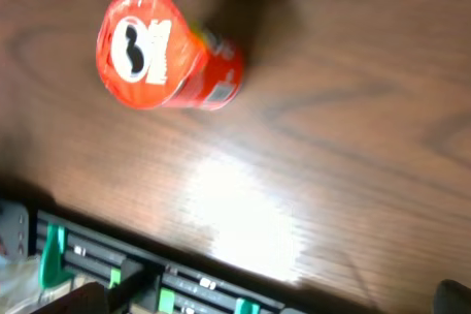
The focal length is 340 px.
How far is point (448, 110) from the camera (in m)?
0.258
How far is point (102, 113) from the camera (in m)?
0.350
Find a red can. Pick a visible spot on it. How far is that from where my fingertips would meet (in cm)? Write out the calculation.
Where the fingertips would meet: pixel (265, 307), depth ≈ 9.5 cm
Red can: pixel (169, 66), depth ≈ 21.3 cm
Forward = object depth − fingertip depth = 21.3 − 9.5 = 11.8 cm
Right of the fingertips ≈ -6.1 cm
Down from the fingertips ≈ -11.0 cm
Straight-line distance = √(forward² + right² + down²) = √(11.8² + (-6.1)² + (-11.0)²) = 17.2 cm
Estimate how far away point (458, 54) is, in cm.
24.9
